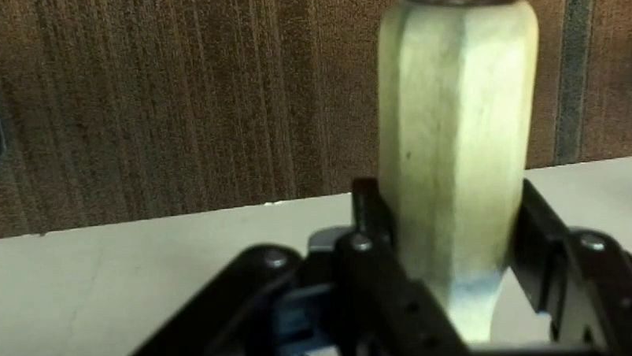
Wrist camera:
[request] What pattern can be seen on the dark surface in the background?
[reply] It has thin streaks running roughly up and down, like a wood grain or fine stripes.
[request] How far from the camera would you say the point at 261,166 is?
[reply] Somewhere near 103 centimetres.
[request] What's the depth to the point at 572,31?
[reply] It's 106 centimetres away.
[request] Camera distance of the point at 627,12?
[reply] 107 centimetres or so.
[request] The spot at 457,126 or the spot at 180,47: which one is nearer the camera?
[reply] I'd say the spot at 457,126.
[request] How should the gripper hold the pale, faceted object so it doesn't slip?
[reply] Grip it firmly on opposite flat sides and keep it upright while moving it.
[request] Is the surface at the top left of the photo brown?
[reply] Yes, the surface at the top left is brown.
